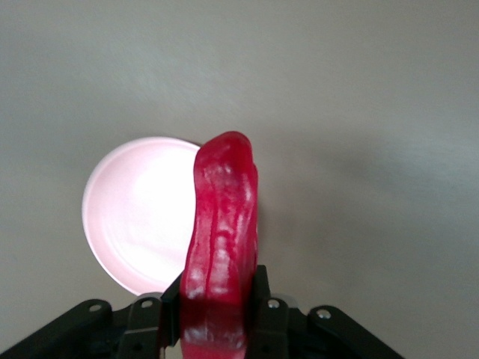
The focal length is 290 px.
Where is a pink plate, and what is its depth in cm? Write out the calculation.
Pixel: (135, 217)
Endpoints: (132, 293), (142, 138)
Size in pixels = sqrt((142 - 132)**2 + (293 - 138)**2) = 155 px
True size ~ 18.6 cm
Depth = focal length * true size / size in pixels = 290 * 18.6 / 155 = 34.8 cm
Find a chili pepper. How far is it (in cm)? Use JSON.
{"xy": [221, 232], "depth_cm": 11.9}
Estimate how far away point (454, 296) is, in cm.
33.8
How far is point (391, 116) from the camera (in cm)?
30.2
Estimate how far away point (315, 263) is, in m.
0.35
